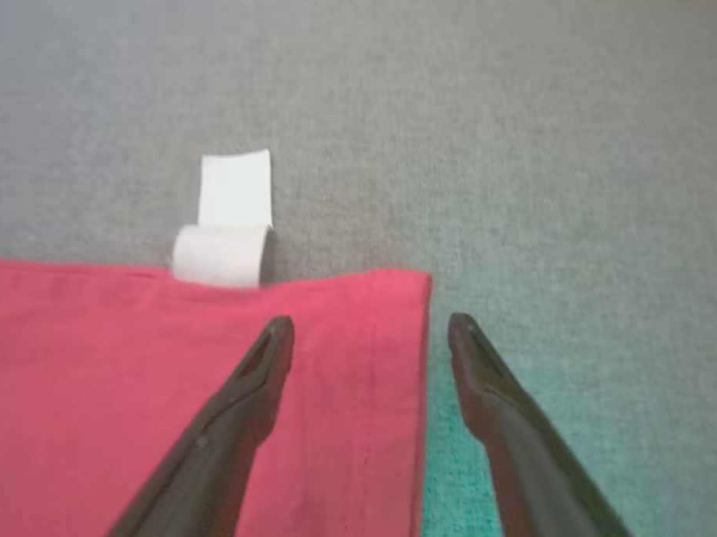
What's the camera's distance to the grey sofa cushion at (565, 220)?
=> Roughly 5.4 inches.
Is the spot at pixel (658, 70) farther from the camera than the spot at pixel (302, 268), or is it the other way around?
=> The spot at pixel (658, 70).
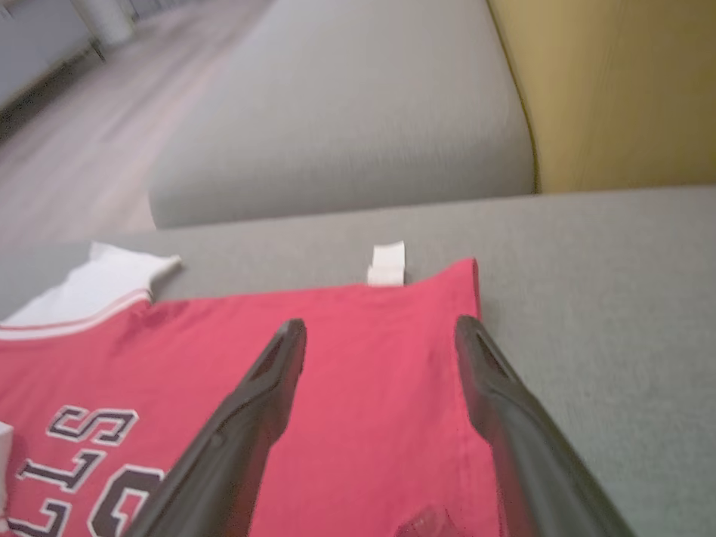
What's the camera's distance to the spot at pixel (584, 153)?
=> Roughly 15.2 inches.
Is the red cloth at (193, 352) farther from the camera than the spot at pixel (353, 50), or is it the other way around?
=> The spot at pixel (353, 50).
